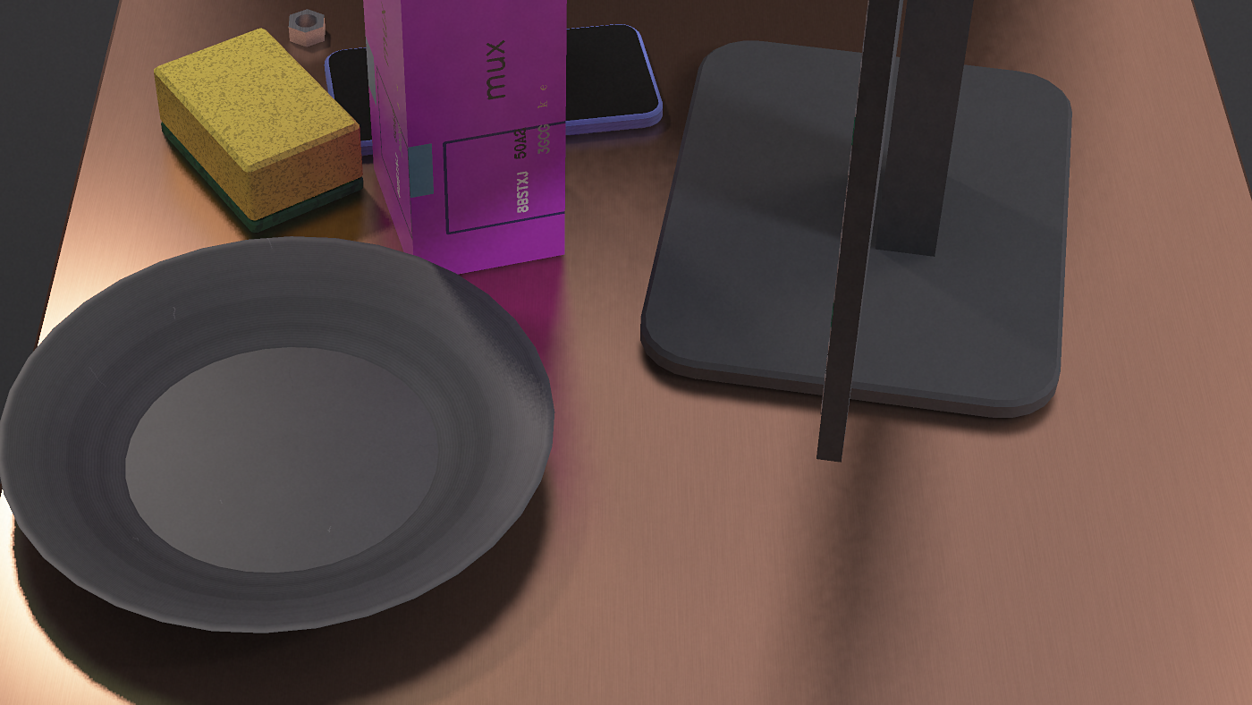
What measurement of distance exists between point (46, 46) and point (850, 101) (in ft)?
3.994

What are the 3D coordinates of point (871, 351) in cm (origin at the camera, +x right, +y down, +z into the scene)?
(9.8, -0.1, 95.8)

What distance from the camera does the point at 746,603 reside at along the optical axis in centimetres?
87.5

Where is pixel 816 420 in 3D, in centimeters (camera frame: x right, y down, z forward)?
(7.5, 2.7, 94.4)

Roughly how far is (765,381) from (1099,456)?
0.439 ft

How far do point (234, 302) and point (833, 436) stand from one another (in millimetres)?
312

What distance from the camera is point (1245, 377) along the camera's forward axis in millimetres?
967

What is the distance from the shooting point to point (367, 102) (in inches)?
42.07

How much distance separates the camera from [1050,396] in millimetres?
950

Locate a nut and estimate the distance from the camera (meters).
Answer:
[307, 28], 1.107 meters

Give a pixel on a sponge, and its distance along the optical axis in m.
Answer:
[259, 129], 1.009 m

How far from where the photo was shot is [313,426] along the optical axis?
3.047 ft

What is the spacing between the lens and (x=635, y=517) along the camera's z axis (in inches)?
35.59

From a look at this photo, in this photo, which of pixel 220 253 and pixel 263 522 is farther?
pixel 220 253

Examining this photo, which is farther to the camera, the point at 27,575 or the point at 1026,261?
the point at 1026,261

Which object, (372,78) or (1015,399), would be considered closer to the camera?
(1015,399)

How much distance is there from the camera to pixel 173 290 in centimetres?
96.1

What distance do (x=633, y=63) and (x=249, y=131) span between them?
0.617 ft

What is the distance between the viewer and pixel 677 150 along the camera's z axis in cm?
106.2
